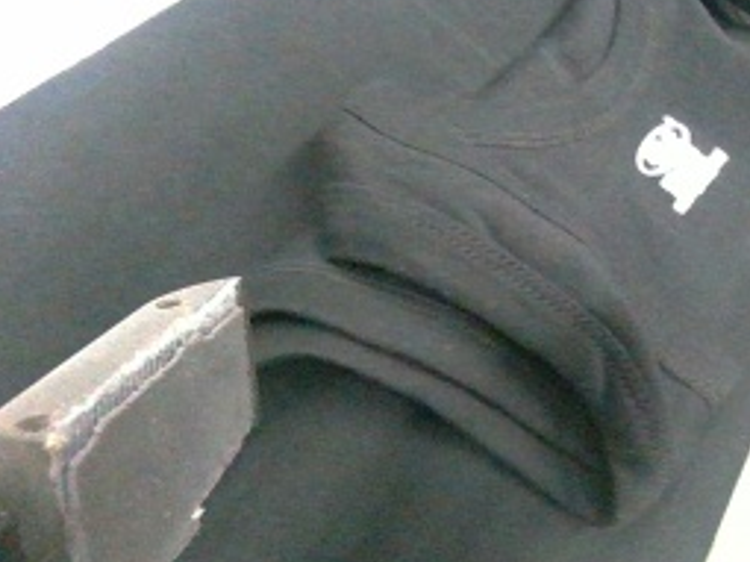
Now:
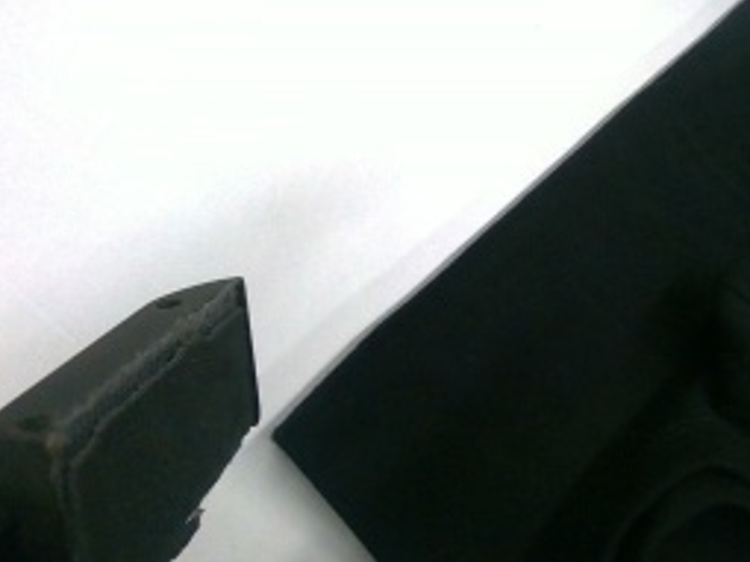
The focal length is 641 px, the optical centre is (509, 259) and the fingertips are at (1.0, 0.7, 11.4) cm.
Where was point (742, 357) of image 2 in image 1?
[342, 186]
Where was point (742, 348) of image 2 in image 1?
[346, 177]
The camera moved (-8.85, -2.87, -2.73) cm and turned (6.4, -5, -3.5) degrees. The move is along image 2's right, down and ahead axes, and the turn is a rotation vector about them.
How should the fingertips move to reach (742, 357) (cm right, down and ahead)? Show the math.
Match in image 1: (342, 186)
Lens distortion: small
Corrected for the turn = (342, 186) rotated by (-6.4, 5, 3.5) degrees = (404, 250)
Disparity in x = 404 - 742 = -338 px
Pixels from centre = 404 - 509 = -105 px
Depth = (focal length × move right - pixels from centre × move ahead) / disparity = (641 × (-8.85) - (-105) × (-2.73)) / (-338) = (-5672.85 - 286.65) / (-338) = -5959.5 / (-338) = 17.6 cm
Right of the camera = (x - centre x) × depth / focal length = (742 - 509) × 17.6 / 641 = 6.4 cm
Down from the camera = (y - centre y) × depth / focal length = (357 - 259) × 17.6 / 641 = 2.7 cm
From the fingertips = (right, down, depth) - fingertips = (6.4, 2.7, 17.6) - (1.0, 0.7, 11.4) = (5.4, 2.0, 6.2) cm
Is that point where the fingertips would close? no
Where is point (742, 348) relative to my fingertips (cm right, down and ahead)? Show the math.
Match in image 1: (346, 177)
Lens distortion: small
Corrected for the turn = (346, 177) rotated by (-6.4, 5, 3.5) degrees = (409, 242)
Disparity in x = 409 - 742 = -333 px
Pixels from centre = 409 - 509 = -100 px
Depth = (focal length × move right - pixels from centre × move ahead) / disparity = (641 × (-8.85) - (-100) × (-2.73)) / (-333) = (-5672.85 - 273) / (-333) = -5945.85 / (-333) = 17.9 cm
Right of the camera = (x - centre x) × depth / focal length = (742 - 509) × 17.9 / 641 = 6.5 cm
Down from the camera = (y - centre y) × depth / focal length = (348 - 259) × 17.9 / 641 = 2.5 cm
From the fingertips = (right, down, depth) - fingertips = (6.5, 2.5, 17.9) - (1.0, 0.7, 11.4) = (5.5, 1.8, 6.5) cm
Is that point where the fingertips would close? no
